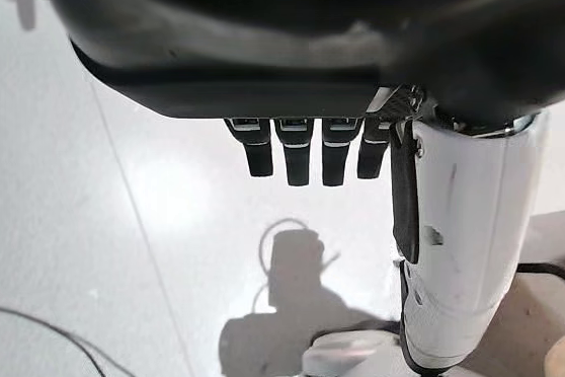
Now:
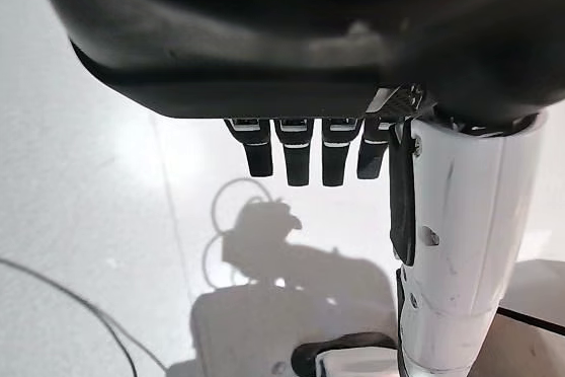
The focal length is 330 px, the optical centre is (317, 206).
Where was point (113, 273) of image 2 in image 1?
[96, 302]
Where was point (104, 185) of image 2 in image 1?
[79, 224]
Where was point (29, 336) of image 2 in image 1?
[26, 374]
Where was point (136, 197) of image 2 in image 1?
[109, 229]
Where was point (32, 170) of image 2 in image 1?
[15, 222]
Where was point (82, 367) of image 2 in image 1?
out of view
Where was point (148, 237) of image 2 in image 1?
[124, 264]
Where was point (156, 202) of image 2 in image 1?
[128, 230]
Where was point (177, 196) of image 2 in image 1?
[147, 222]
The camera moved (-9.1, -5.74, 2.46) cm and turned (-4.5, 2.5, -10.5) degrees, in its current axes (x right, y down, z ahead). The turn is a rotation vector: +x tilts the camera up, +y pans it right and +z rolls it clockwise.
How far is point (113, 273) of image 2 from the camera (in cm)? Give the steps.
Match in image 1: (96, 302)
Lens distortion: small
With the camera's turn undone = (96, 302) rotated by (4.5, -2.5, 10.5) degrees = (66, 234)
Shift in x = 66 − 113 = -47 px
Pixels from centre = 66 − 317 = -251 px
Depth = (focal length × move right − pixels from centre × move ahead) / shift = (330 × (-9.1) − (-251) × 2.46) / (-47) = (-3003 − (-617.46)) / (-47) = -2385.54 / (-47) = 50.8 cm
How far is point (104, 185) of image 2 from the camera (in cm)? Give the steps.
Match in image 1: (79, 224)
Lens distortion: small
With the camera's turn undone = (79, 224) rotated by (4.5, -2.5, 10.5) degrees = (59, 152)
Shift in x = 59 − 104 = -45 px
Pixels from centre = 59 − 317 = -258 px
Depth = (focal length × move right − pixels from centre × move ahead) / shift = (330 × (-9.1) − (-258) × 2.46) / (-45) = (-3003 − (-634.68)) / (-45) = -2368.32 / (-45) = 52.6 cm
